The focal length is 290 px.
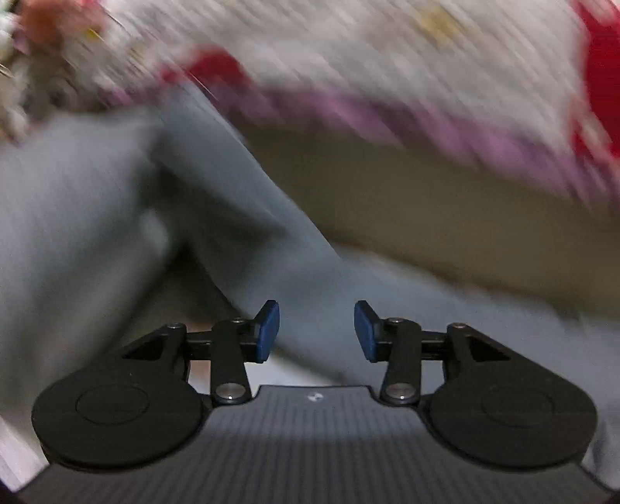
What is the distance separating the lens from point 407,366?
0.071 metres

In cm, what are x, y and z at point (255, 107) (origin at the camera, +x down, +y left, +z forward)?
(-19.8, 7.8, 37.6)

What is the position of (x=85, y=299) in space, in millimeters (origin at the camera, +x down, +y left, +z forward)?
(35, 146, 143)

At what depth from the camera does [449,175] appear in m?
0.343

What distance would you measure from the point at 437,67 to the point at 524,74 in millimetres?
114

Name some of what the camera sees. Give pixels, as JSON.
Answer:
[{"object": "pale blue-grey garment", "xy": [77, 217]}]

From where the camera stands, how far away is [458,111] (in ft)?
0.943

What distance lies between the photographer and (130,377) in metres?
0.058

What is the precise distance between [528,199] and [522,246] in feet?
0.254

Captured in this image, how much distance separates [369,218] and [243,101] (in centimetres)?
25.7

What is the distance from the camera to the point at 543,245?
330 mm

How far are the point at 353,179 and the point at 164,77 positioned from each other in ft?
1.218

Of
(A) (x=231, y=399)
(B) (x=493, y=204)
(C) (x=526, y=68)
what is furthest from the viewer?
(B) (x=493, y=204)

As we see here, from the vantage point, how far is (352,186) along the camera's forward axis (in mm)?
408

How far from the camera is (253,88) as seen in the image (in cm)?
36.0

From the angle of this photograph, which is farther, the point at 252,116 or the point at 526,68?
the point at 252,116

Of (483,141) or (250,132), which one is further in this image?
(250,132)

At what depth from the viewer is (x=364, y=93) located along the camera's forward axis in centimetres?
31.6
